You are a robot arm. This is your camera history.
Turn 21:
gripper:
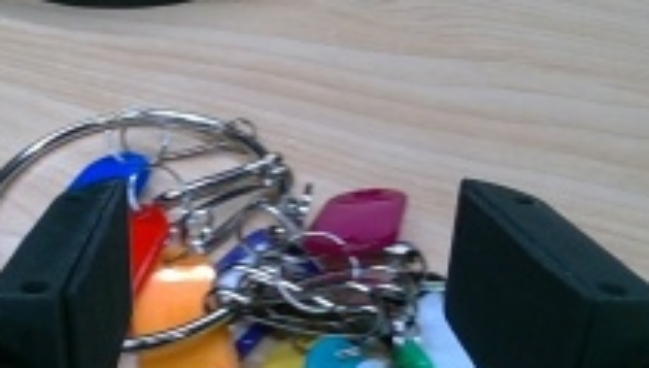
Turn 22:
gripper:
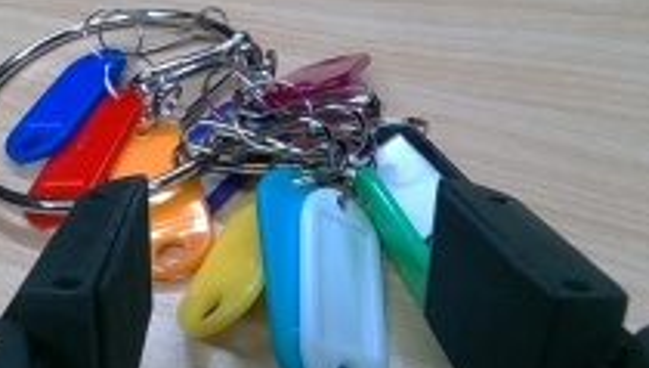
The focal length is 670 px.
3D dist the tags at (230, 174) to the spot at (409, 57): 2.8 inches
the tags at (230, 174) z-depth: 6.4 inches
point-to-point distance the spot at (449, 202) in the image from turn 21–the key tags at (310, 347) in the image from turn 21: 3.1 inches
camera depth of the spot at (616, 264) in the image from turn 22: 6.1 inches
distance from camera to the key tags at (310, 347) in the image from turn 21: 5.2 inches
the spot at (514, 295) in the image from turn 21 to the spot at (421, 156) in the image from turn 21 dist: 4.7 inches
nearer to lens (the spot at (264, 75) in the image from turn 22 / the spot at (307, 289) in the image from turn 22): the spot at (307, 289) in the image from turn 22
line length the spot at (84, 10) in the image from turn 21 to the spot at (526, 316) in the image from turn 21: 8.3 inches
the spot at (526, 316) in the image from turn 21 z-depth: 3.4 inches
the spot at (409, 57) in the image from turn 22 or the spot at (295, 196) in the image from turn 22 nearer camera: the spot at (295, 196) in the image from turn 22
